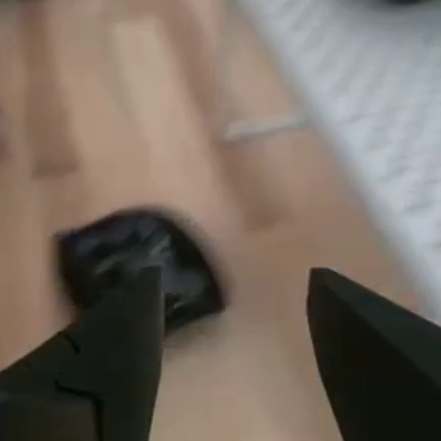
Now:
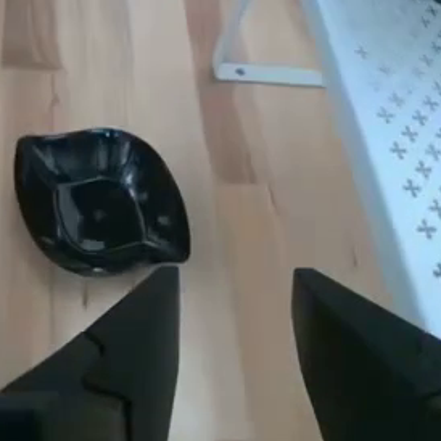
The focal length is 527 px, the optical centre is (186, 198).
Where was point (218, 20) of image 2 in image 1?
[216, 89]
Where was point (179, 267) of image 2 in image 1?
[225, 318]
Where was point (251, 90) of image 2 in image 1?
[262, 142]
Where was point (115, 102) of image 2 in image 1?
[136, 183]
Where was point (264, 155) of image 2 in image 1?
[286, 195]
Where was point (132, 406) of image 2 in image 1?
on the gripper
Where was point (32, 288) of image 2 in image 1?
hidden
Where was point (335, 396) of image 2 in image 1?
on the gripper
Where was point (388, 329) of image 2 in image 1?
on the gripper
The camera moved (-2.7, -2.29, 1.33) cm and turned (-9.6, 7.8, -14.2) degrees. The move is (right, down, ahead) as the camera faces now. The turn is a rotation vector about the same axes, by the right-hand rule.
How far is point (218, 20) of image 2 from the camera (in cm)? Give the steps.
In image 1: (216, 89)
Lens distortion: small
Corrected for the turn = (216, 89) rotated by (9.6, -7.8, 14.2) degrees = (183, -4)
Disparity in x = 183 - 218 = -35 px
Pixels from centre = 183 - 186 = -3 px
Depth = (focal length · move right - pixels from centre · move ahead) / disparity = (527 · (-2.7) - (-3) · 1.33) / (-35) = (-1422.9 - (-3.99)) / (-35) = -1418.91 / (-35) = 40.5 cm
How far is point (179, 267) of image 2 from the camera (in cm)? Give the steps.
In image 1: (225, 318)
Lens distortion: small
Corrected for the turn = (225, 318) rotated by (9.6, -7.8, 14.2) degrees = (134, 226)
Disparity in x = 134 - 179 = -45 px
Pixels from centre = 134 - 186 = -52 px
Depth = (focal length · move right - pixels from centre · move ahead) / disparity = (527 · (-2.7) - (-52) · 1.33) / (-45) = (-1422.9 - (-69.16)) / (-45) = -1353.74 / (-45) = 30.1 cm
